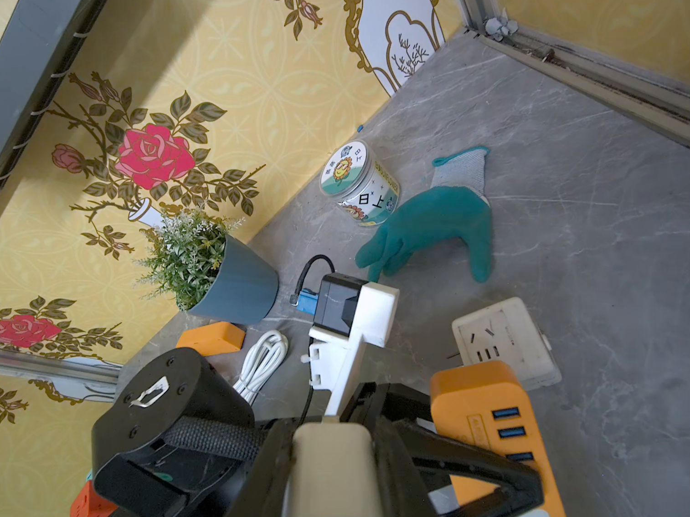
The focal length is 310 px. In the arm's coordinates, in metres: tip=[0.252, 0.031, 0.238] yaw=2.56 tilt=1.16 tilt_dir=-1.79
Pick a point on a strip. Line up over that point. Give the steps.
Strip: pixel (481, 405)
Going straight down, the gripper lands at: (425, 451)
Error right in the image ≈ 0.025 m
Error up in the image ≈ 0.019 m
Image right, in the arm's axes = (cos(yaw), sin(yaw)) = (cos(2.56), sin(2.56)) = (-0.836, 0.549)
Image up, in the arm's axes = (-sin(yaw), cos(yaw)) = (-0.549, -0.836)
Move = error right · image right + error up · image up = 0.025 · (-0.836, 0.549) + 0.019 · (-0.549, -0.836) = (-0.031, -0.002) m
New position = tip + move = (0.252, 0.031) + (-0.031, -0.002) = (0.221, 0.029) m
Distance to move = √((-0.031)² + (-0.002)²) = 0.031 m
Already lined up (within 0.02 m)? 0.031 ≥ 0.02, so no
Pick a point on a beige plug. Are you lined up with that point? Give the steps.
Beige plug: pixel (334, 481)
Going straight down, the gripper lands at: (425, 451)
Error right in the image ≈ 0.014 m, ignoring height (the point only appears left of the landing spot because of the viewpoint)
Error up in the image ≈ -0.010 m
Image right, in the arm's axes = (cos(yaw), sin(yaw)) = (cos(2.56), sin(2.56)) = (-0.836, 0.549)
Image up, in the arm's axes = (-sin(yaw), cos(yaw)) = (-0.549, -0.836)
Move = error right · image right + error up · image up = 0.014 · (-0.836, 0.549) + (-0.010) · (-0.549, -0.836) = (-0.006, 0.016) m
New position = tip + move = (0.252, 0.031) + (-0.006, 0.016) = (0.246, 0.047) m
Distance to move = √((-0.006)² + 0.016²) = 0.017 m
Lined up (within 0.02 m)? 0.017 < 0.02, so yes
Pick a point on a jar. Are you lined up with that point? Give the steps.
Jar: pixel (360, 182)
Going straight down, the gripper lands at: (425, 451)
Error right in the image ≈ -0.075 m
Error up in the image ≈ 0.281 m
Image right, in the arm's axes = (cos(yaw), sin(yaw)) = (cos(2.56), sin(2.56)) = (-0.836, 0.549)
Image up, in the arm's axes = (-sin(yaw), cos(yaw)) = (-0.549, -0.836)
Move = error right · image right + error up · image up = -0.075 · (-0.836, 0.549) + 0.281 · (-0.549, -0.836) = (-0.092, -0.276) m
New position = tip + move = (0.252, 0.031) + (-0.092, -0.276) = (0.160, -0.245) m
Distance to move = √((-0.092)² + (-0.276)²) = 0.291 m
Lined up (within 0.02 m)? 0.291 ≥ 0.02, so no
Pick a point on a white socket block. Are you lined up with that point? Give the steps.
White socket block: pixel (505, 347)
Going straight down, the gripper lands at: (425, 451)
Error right in the image ≈ 0.028 m
Error up in the image ≈ 0.067 m
Image right, in the arm's axes = (cos(yaw), sin(yaw)) = (cos(2.56), sin(2.56)) = (-0.836, 0.549)
Image up, in the arm's axes = (-sin(yaw), cos(yaw)) = (-0.549, -0.836)
Move = error right · image right + error up · image up = 0.028 · (-0.836, 0.549) + 0.067 · (-0.549, -0.836) = (-0.060, -0.041) m
New position = tip + move = (0.252, 0.031) + (-0.060, -0.041) = (0.192, -0.010) m
Distance to move = √((-0.060)² + (-0.041)²) = 0.073 m
Lined up (within 0.02 m)? 0.073 ≥ 0.02, so no
